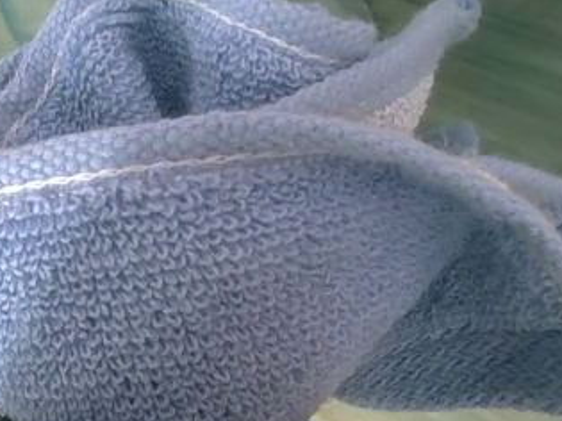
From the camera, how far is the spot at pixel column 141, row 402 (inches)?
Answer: 2.9 in
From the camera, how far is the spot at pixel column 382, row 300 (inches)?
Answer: 3.4 in
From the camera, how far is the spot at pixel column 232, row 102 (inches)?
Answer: 3.7 in
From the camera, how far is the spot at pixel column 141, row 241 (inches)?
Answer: 2.8 in
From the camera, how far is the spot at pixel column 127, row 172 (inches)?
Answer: 2.8 in
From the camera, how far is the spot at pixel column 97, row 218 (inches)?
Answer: 2.8 in
